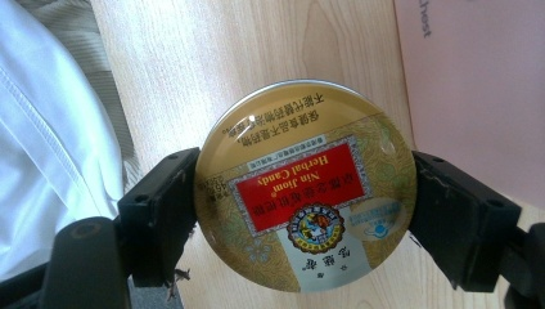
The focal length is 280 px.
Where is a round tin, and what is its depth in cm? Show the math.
Pixel: (305, 178)
Opposite edges: (227, 264), (380, 111)
Span in pixels = √((380 - 227)² + (264 - 111)²) = 216 px
Real span ≈ 6.4 cm
Depth = focal length · real span / span in pixels = 280 · 6.4 / 216 = 8.3 cm
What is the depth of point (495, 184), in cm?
12.0
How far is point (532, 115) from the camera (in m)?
0.093
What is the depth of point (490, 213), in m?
0.063
